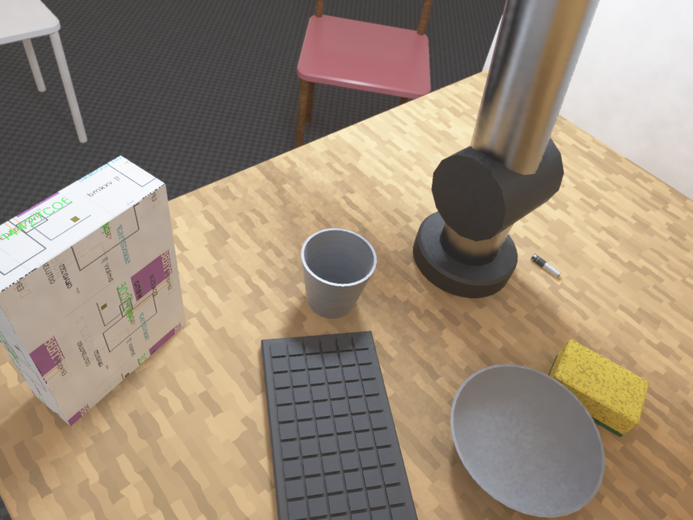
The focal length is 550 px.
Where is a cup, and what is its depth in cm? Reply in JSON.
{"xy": [337, 266], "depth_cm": 68.9}
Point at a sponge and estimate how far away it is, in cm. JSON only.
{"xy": [601, 387], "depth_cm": 61.2}
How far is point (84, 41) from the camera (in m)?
2.500
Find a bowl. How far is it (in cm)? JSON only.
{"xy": [527, 440], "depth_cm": 59.6}
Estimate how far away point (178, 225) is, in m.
0.731
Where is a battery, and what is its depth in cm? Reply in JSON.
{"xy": [546, 266], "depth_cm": 76.5}
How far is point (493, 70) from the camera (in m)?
0.550
